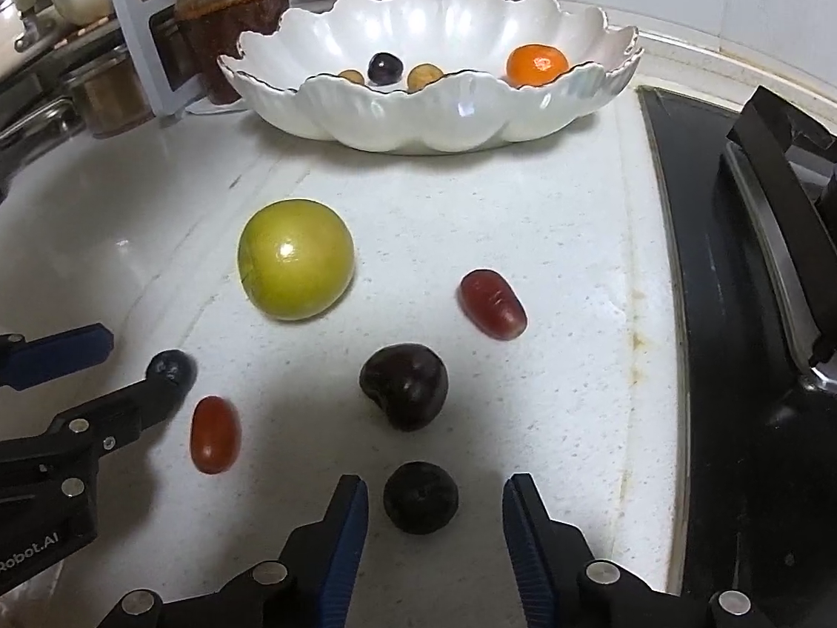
<question>From this photo, how wide is the small dark fruit, in inches? No need to be exact.</question>
<answer>1 inch.</answer>
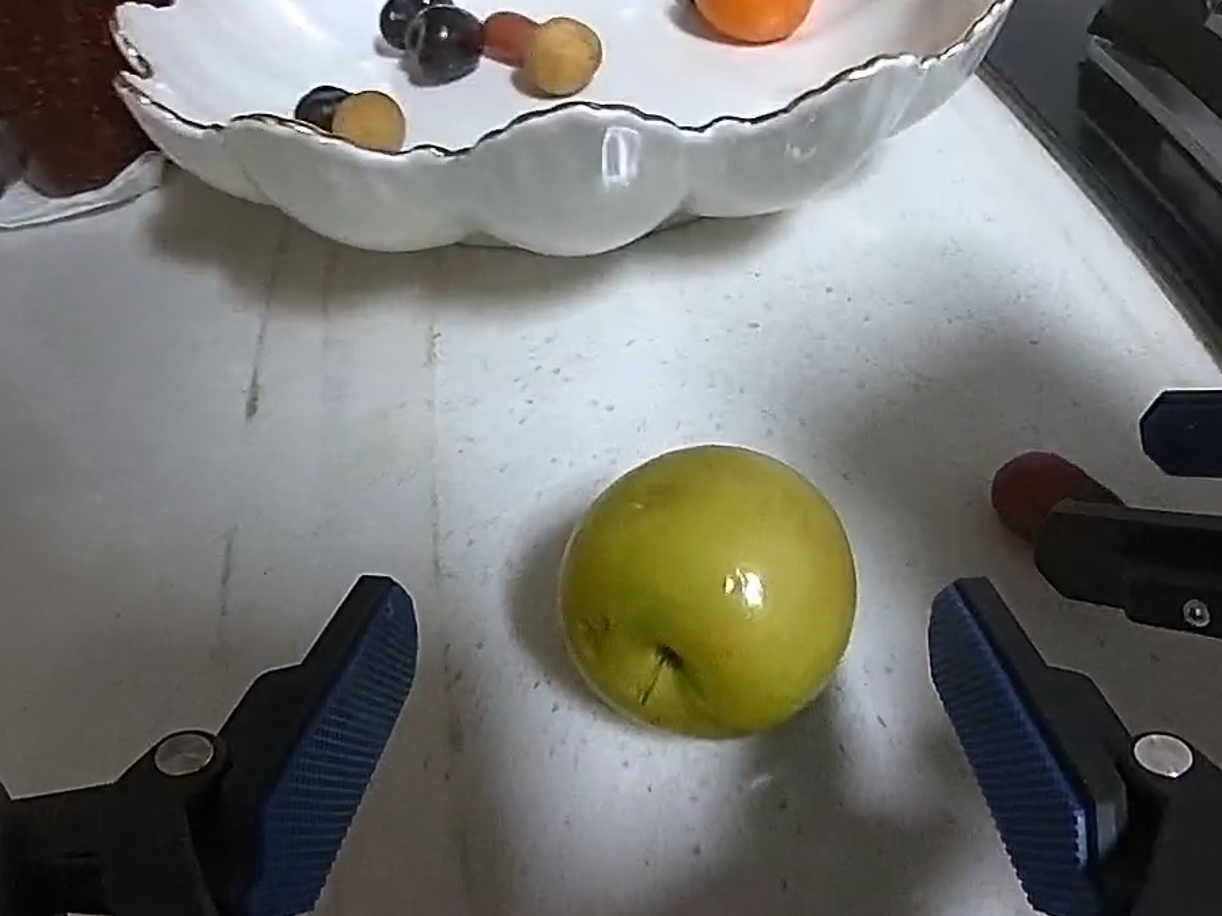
<question>From this photo, how wide is the green apple, in inches? No need to be exact.</question>
<answer>2 inches.</answer>
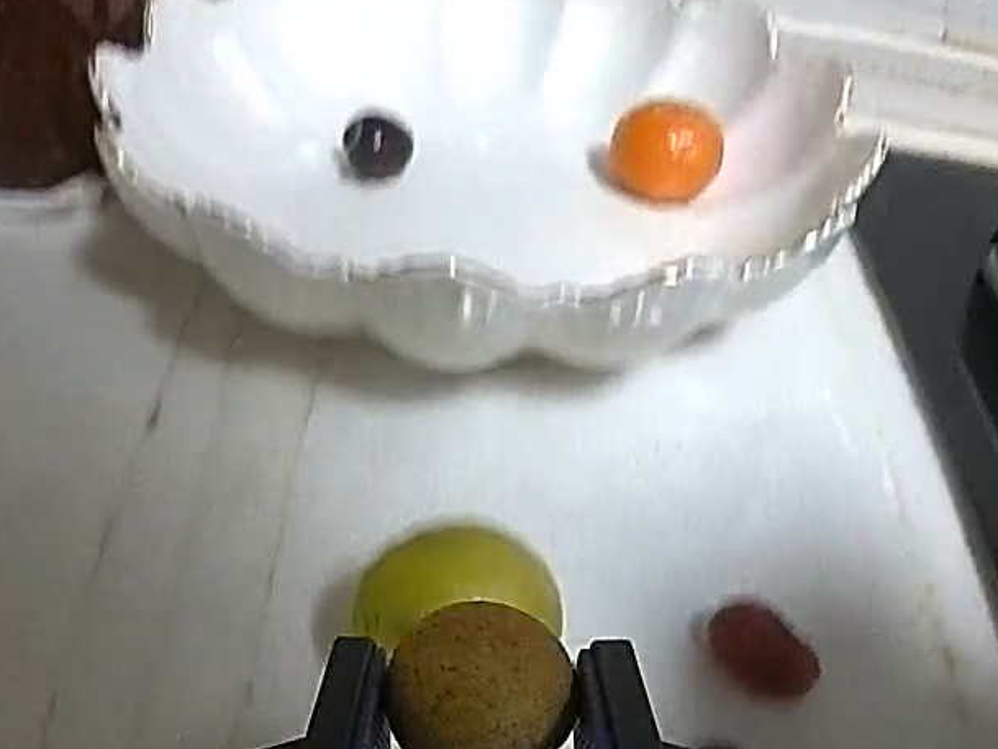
<question>From this photo, how wide is the small orange, in inches? No need to be exact.</question>
<answer>2 inches.</answer>
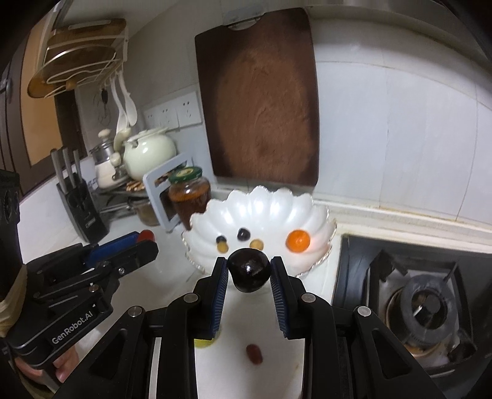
<question>From this photo, how wide is the dark round plum, in inches? No need to be exact.</question>
<answer>1 inch.</answer>
